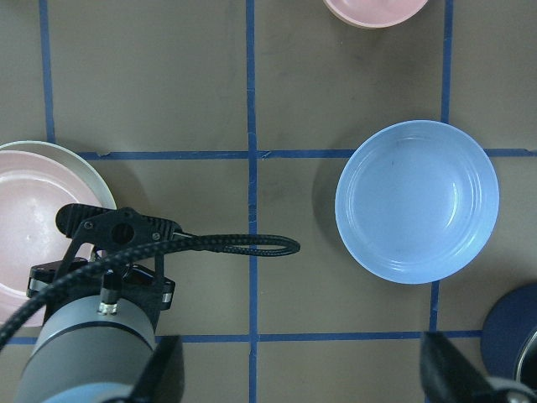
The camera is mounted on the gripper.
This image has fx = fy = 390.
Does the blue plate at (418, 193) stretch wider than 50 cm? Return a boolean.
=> False
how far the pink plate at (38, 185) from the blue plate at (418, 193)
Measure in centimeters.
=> About 47.2 cm
